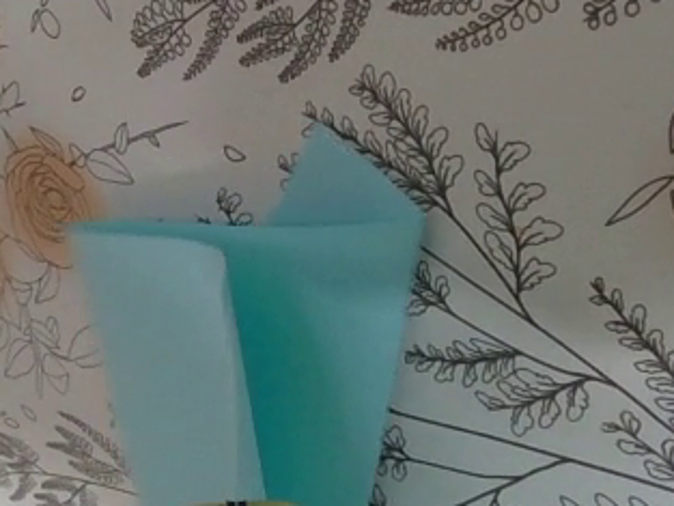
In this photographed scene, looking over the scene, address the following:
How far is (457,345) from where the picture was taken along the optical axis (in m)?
0.12

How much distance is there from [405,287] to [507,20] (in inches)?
1.58

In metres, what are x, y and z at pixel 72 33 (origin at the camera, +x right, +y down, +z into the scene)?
(-0.047, -0.039, 0.143)

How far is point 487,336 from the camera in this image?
0.396ft

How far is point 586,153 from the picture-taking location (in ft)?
0.34

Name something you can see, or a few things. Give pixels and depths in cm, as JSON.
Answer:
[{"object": "sheet", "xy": [263, 334], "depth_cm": 14.1}]

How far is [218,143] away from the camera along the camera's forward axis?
0.439ft

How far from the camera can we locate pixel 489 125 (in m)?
0.11

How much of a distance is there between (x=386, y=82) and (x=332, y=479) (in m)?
0.07

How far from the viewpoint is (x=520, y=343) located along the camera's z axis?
0.388 ft

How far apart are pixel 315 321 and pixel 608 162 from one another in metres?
0.05

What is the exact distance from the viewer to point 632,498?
11.8 cm

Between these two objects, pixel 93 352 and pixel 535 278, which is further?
pixel 93 352

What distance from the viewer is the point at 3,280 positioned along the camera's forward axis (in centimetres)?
18.4

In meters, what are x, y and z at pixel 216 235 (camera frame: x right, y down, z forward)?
(-0.020, -0.003, 0.139)

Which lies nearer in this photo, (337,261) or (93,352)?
(337,261)

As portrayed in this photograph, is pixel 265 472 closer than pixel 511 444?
No

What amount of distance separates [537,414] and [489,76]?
0.05 m
